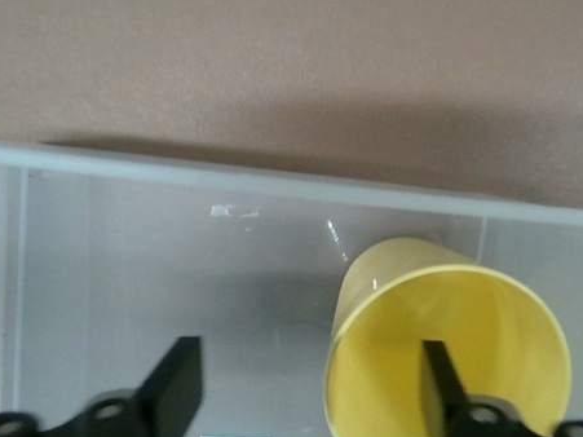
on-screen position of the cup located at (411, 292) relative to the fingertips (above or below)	Above.
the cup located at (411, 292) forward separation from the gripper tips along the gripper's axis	68 mm.
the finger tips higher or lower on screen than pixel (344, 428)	Higher.
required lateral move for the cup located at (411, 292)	Right.
